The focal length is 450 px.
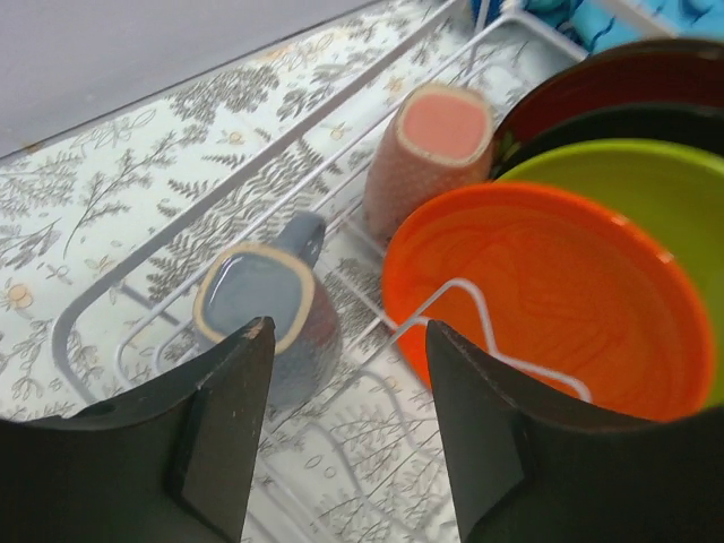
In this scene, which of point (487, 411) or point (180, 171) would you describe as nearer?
point (487, 411)

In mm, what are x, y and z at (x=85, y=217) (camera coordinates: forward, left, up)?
(295, 180, 39)

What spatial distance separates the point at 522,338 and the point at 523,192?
0.250 ft

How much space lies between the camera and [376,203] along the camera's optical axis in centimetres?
23.2

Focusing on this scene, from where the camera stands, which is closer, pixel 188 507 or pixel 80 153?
pixel 188 507

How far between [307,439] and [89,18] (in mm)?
290

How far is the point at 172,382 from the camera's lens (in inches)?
3.53

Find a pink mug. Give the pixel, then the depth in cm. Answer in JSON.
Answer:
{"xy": [436, 141], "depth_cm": 19.5}

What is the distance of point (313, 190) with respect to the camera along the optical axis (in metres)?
0.31

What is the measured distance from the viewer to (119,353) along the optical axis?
268mm

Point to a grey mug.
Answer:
(266, 311)

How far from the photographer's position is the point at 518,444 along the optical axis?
0.222 feet

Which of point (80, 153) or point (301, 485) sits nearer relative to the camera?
point (301, 485)

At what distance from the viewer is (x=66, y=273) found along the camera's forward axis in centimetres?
28.3

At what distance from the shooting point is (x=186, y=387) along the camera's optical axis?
0.09m

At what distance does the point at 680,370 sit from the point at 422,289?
117mm

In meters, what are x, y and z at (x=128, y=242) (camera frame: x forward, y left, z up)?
(0.291, 0.148, 0.022)

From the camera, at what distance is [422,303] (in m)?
0.24

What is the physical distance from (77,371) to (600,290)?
0.938 ft
